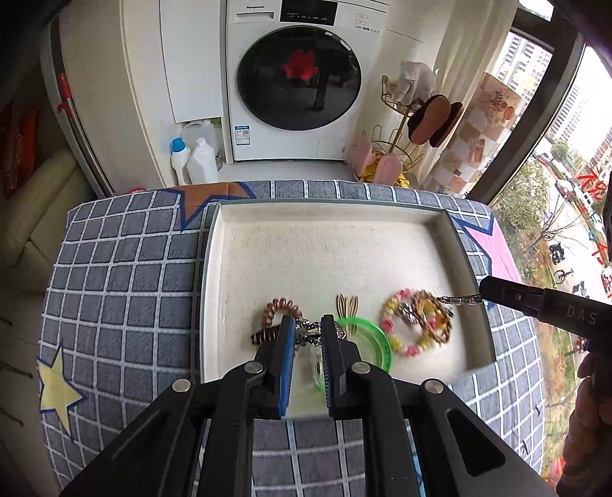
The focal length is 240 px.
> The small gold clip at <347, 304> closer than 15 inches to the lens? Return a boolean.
true
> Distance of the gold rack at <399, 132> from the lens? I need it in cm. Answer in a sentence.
The gold rack at <399, 132> has a depth from the camera of 94.7 centimetres.
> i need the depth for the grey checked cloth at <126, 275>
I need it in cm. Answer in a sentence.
From the lens, the grey checked cloth at <126, 275> is about 21.8 centimetres away.
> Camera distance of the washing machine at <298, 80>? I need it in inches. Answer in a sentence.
Measured from the camera, the washing machine at <298, 80> is 28.6 inches away.
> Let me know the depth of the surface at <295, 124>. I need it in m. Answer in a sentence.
The surface at <295, 124> has a depth from the camera of 0.913 metres.
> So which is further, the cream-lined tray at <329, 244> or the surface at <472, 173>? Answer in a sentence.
In this photo, of the cream-lined tray at <329, 244> and the surface at <472, 173>, the more distant one is the surface at <472, 173>.
